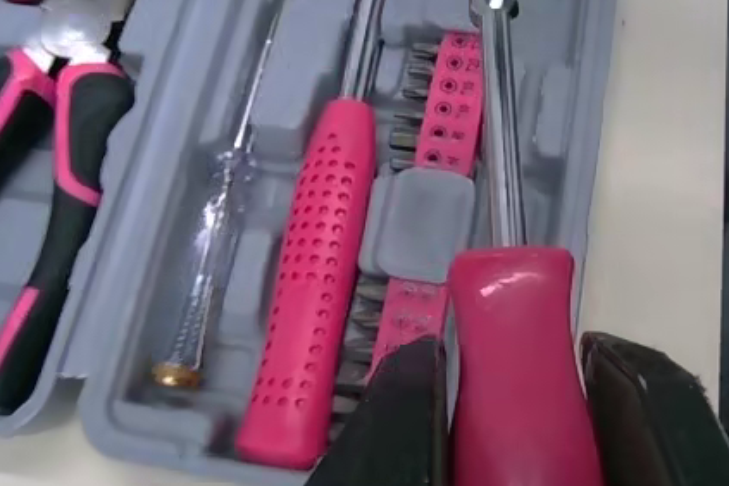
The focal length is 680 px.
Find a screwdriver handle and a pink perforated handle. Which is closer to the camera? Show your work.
Screwdriver handle: at (97, 90), depth ~ 19.4 cm
Pink perforated handle: at (285, 428), depth ~ 16.4 cm
Compare the depths: 16.4 < 19.4
Answer: pink perforated handle
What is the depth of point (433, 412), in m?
0.072
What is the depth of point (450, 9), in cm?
20.1
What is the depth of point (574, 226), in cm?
18.3
